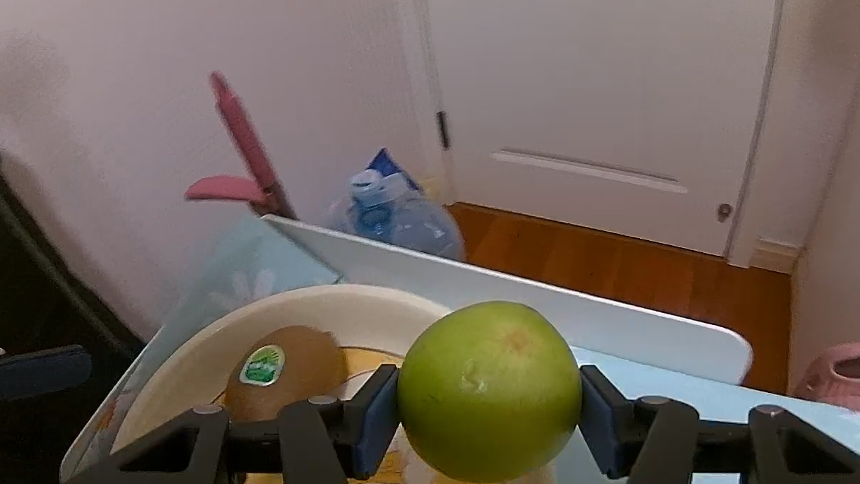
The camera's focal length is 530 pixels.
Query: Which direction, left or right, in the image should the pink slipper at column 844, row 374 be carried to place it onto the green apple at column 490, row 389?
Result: left
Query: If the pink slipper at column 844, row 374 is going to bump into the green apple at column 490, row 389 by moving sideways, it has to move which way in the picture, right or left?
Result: left
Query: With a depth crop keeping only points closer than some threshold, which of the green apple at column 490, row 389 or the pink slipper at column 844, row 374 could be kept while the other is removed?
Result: the green apple
